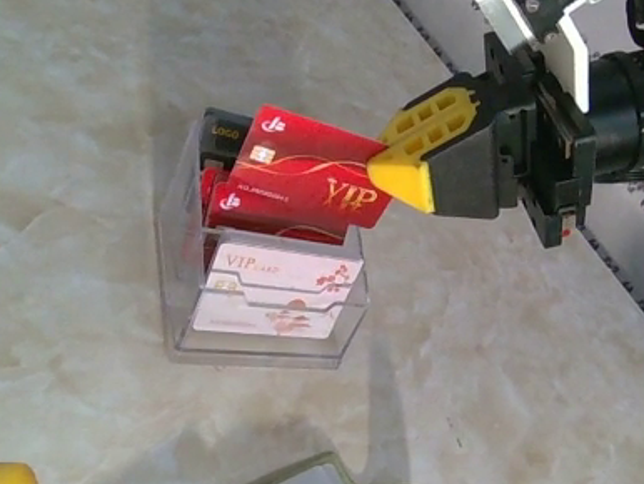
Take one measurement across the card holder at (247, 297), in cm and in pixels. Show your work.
Actual span ≈ 11.6 cm
Edge pixels: (158, 242), (360, 246)
Span in pixels = √((360 - 158)² + (246 - 242)²) = 202 px
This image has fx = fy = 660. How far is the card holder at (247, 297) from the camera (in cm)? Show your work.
Distance = focal length × actual span / span in pixels = 660 × 11.6 / 202 = 37.9 cm
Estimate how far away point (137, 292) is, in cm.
35.2
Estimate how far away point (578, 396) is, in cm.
51.1
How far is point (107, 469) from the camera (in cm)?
29.3
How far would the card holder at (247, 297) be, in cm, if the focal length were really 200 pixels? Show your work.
Distance = focal length × actual span / span in pixels = 200 × 11.6 / 202 = 11.5 cm
